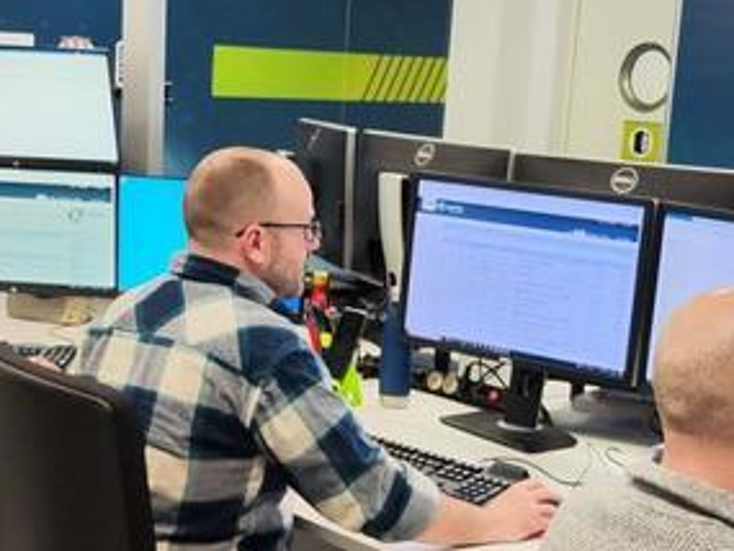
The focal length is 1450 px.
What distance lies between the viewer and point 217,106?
21.2 feet

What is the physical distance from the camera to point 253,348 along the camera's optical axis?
209 cm

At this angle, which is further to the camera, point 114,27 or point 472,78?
point 472,78

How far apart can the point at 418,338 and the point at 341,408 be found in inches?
33.6

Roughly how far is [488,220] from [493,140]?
4.57m

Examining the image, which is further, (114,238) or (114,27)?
(114,27)

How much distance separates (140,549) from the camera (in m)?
1.94

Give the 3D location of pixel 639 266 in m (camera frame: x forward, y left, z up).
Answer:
(2.67, -0.50, 0.02)

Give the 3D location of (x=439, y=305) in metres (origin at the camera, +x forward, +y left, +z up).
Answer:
(2.93, -0.14, -0.06)

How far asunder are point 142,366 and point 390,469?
15.6 inches

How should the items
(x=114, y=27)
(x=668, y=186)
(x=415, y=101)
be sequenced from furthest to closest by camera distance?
(x=415, y=101)
(x=114, y=27)
(x=668, y=186)

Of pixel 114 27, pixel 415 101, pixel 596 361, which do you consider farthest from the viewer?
pixel 415 101

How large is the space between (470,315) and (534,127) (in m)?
4.62

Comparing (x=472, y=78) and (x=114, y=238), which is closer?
(x=114, y=238)

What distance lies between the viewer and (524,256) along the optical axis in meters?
2.80

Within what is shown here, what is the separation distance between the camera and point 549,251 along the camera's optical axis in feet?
9.09

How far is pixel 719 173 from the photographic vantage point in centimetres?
319

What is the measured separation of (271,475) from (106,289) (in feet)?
5.18

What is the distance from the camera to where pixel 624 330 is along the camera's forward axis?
106 inches

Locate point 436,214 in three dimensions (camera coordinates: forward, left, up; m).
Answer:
(2.90, -0.14, 0.12)

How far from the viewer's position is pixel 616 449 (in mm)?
2829

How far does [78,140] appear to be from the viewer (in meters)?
3.70

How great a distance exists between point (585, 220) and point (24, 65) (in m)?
1.80
